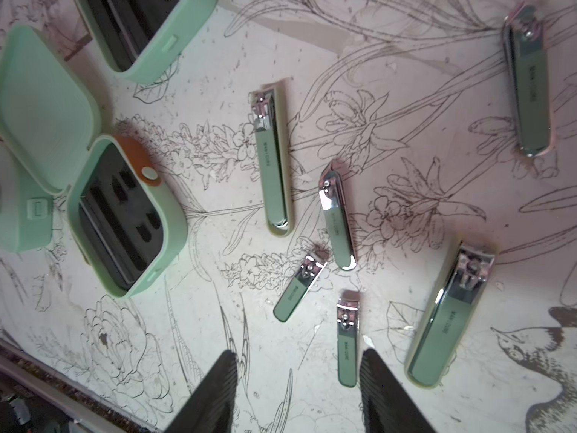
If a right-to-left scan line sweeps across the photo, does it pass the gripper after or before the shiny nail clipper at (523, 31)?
after

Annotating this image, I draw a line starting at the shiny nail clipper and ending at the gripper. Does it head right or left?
left

